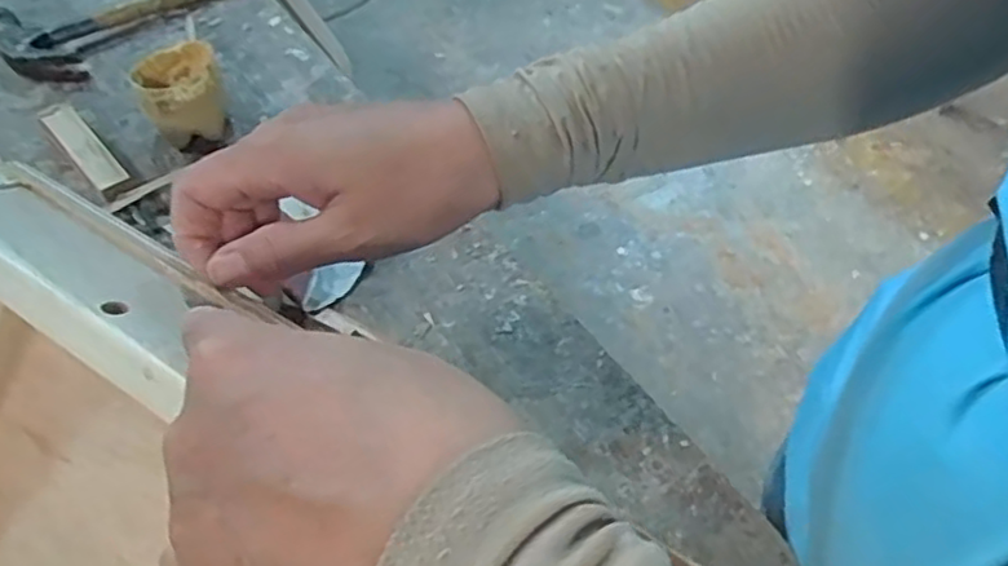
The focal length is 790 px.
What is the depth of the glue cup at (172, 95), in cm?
52.9
